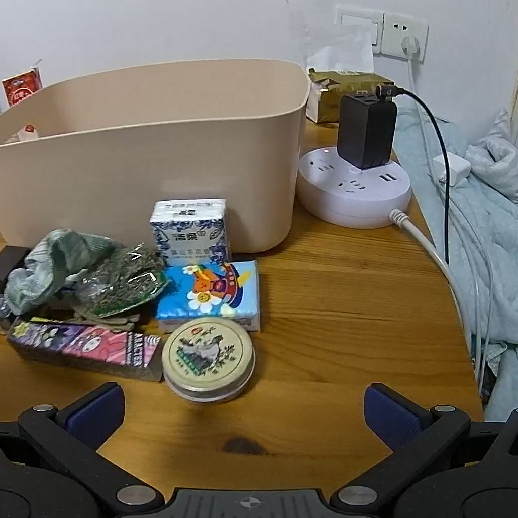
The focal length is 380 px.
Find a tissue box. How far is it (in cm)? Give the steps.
Pixel: (201, 289)
Edges: (160, 297), (257, 296)
Size in pixels = sqrt((257 - 160)^2 + (297 - 296)^2) = 97 px
True size ≈ 6.5 cm
Distance = focal length * true size / size in pixels = 380 * 6.5 / 97 = 25.5 cm
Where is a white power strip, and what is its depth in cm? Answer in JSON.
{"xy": [343, 194], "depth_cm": 31.1}
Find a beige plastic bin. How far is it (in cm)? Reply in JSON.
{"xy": [133, 137], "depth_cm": 21.1}
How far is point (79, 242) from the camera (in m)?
0.246
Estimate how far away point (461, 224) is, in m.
0.458
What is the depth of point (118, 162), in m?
0.226
